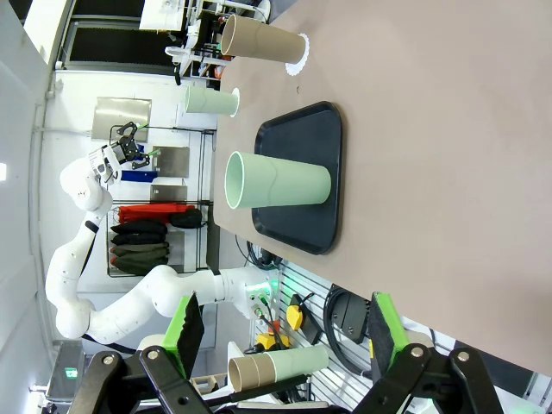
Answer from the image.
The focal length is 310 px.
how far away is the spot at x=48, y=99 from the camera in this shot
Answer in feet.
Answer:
10.7
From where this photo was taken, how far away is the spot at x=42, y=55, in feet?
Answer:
9.2
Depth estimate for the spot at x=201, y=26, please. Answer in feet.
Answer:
8.8
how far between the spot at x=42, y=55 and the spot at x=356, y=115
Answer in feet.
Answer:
14.4
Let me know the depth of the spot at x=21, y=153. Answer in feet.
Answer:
8.7
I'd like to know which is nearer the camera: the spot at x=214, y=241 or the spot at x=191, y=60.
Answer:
spot at x=191, y=60
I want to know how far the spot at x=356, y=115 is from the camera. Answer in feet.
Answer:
1.5
